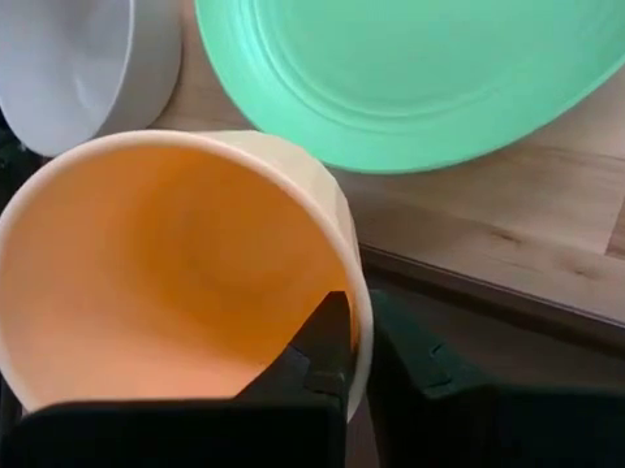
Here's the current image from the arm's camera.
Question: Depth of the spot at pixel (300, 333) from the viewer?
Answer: roughly 0.078 m

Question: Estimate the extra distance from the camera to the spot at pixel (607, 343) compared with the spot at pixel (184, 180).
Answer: roughly 0.054 m

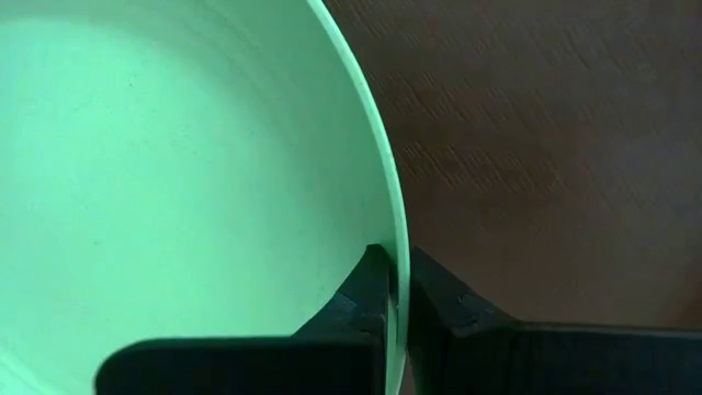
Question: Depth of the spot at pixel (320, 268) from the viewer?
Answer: roughly 0.123 m

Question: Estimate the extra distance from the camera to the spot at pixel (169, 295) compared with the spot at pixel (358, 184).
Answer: roughly 0.026 m

